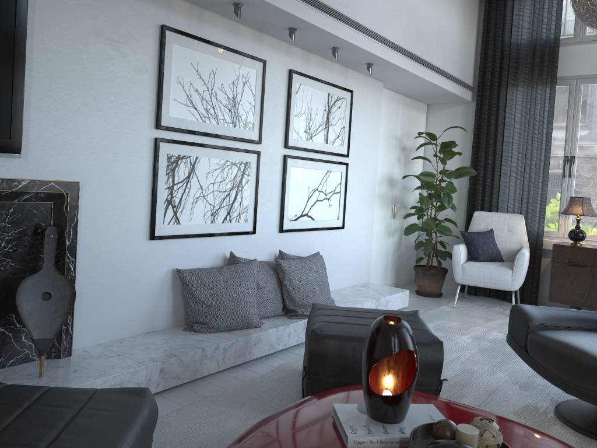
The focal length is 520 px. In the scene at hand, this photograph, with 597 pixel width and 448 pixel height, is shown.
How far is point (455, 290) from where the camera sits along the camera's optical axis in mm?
5191

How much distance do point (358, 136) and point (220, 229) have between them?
1.67 metres

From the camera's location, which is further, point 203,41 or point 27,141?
point 203,41

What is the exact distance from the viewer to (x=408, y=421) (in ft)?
4.66

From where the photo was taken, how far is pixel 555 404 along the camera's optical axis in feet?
8.02

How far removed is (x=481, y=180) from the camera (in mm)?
4943

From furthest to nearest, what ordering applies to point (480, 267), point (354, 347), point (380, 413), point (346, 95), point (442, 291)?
point (442, 291) > point (480, 267) > point (346, 95) > point (354, 347) > point (380, 413)

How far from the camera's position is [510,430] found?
4.87ft

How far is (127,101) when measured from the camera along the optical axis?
2.48 m

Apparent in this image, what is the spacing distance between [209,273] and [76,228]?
80 cm

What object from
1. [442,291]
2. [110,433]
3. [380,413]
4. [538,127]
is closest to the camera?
[110,433]

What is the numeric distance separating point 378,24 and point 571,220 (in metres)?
2.59

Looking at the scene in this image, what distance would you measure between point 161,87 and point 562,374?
227 centimetres

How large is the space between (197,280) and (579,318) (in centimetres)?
193

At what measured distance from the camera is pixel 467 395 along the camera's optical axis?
248cm

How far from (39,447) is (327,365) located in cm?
120

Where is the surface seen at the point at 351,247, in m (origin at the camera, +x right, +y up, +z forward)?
(0.44, -0.36, 4.23)

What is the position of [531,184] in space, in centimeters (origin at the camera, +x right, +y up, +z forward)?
(213, 18, 472)

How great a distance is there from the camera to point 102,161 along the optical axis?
2.40 meters

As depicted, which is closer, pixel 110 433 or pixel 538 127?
pixel 110 433

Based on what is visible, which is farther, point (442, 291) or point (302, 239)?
point (442, 291)

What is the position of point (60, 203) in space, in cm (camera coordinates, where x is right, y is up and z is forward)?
(-101, 0, 220)

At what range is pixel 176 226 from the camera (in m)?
2.75
